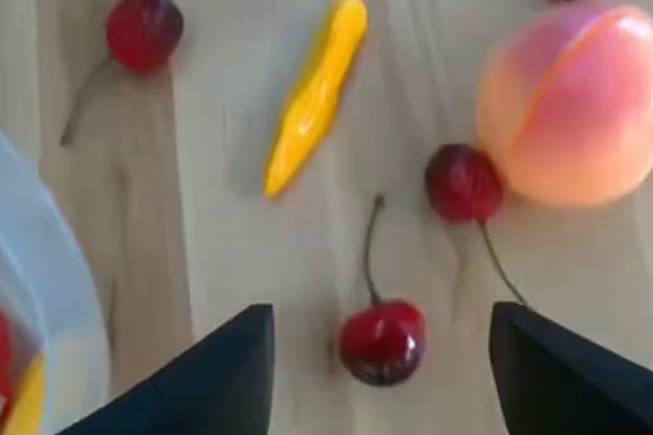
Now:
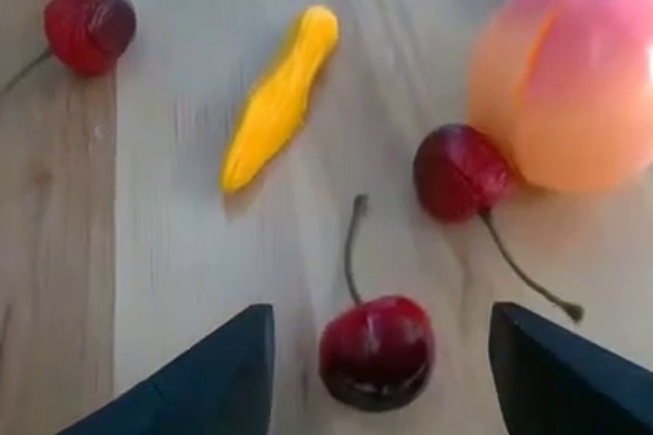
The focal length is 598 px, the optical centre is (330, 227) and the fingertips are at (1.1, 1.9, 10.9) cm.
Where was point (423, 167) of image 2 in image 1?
[432, 181]
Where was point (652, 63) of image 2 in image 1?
[630, 125]
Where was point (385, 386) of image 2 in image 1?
[388, 371]
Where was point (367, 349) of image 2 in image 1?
[377, 343]
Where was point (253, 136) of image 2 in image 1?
[290, 146]
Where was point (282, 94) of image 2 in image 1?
[314, 103]
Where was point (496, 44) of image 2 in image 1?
[499, 91]
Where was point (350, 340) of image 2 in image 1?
[364, 336]
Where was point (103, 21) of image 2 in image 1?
[156, 31]
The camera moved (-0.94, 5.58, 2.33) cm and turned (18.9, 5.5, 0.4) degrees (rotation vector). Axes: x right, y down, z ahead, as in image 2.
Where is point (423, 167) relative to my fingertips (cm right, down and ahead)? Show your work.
Match in image 1: (432, 181)
Lens distortion: small
Without the rotation = (432, 181) rotated by (-18.9, -5.5, -0.4) degrees = (376, 381)
Shift in y = 381 − 167 = 214 px
Pixels from centre = 381 − 227 = 154 px
Depth = (focal length × move down − pixels from centre × move ahead) / shift = (598 × 5.58 − 154 × 2.33) / 214 = (3336.84 − 358.82) / 214 = 2978.02 / 214 = 13.9 cm
Right of the camera = (x − centre x) × depth / focal length = (423 − 330) × 13.9 / 598 = 2.2 cm
Down from the camera = (y − centre y) × depth / focal length = (167 − 227) × 13.9 / 598 = -1.4 cm
From the fingertips = (right, down, depth) − fingertips = (2.2, -1.4, 13.9) − (1.1, 1.9, 10.9) = (1.1, -3.3, 3.0) cm
Would the fingertips close on that exact spot? no
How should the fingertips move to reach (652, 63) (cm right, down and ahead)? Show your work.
Match in image 1: (630, 125)
Lens distortion: small
Without the rotation = (630, 125) rotated by (-18.9, -5.5, -0.4) degrees = (560, 323)
Shift in y = 323 − 63 = 260 px
Pixels from centre = 323 − 227 = 96 px
Depth = (focal length × move down − pixels from centre × move ahead) / shift = (598 × 5.58 − 96 × 2.33) / 260 = (3336.84 − 223.68) / 260 = 3113.16 / 260 = 12.0 cm
Right of the camera = (x − centre x) × depth / focal length = (652 − 330) × 12.0 / 598 = 6.5 cm
Down from the camera = (y − centre y) × depth / focal length = (63 − 227) × 12.0 / 598 = -3.3 cm
From the fingertips = (right, down, depth) − fingertips = (6.5, -3.3, 12.0) − (1.1, 1.9, 10.9) = (5.4, -5.2, 1.1) cm
Would the fingertips close on that exact spot? no
